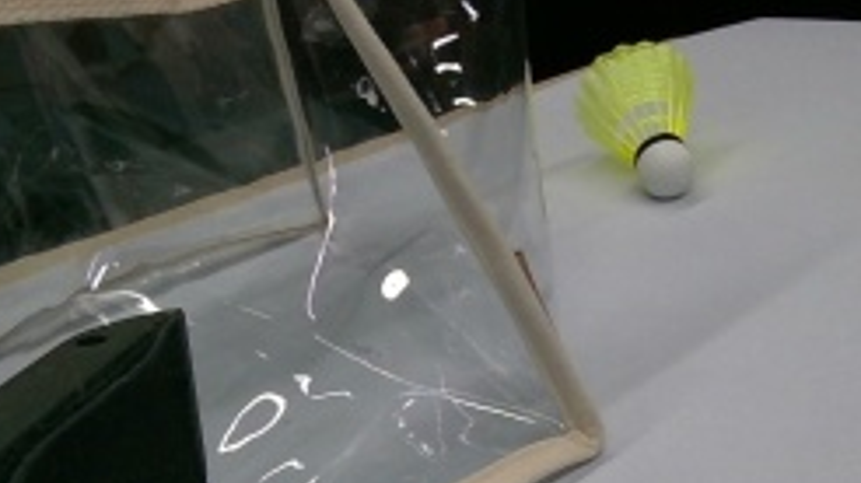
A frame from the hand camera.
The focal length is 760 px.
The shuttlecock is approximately 5.5cm in width.
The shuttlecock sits 37.6cm from the camera.
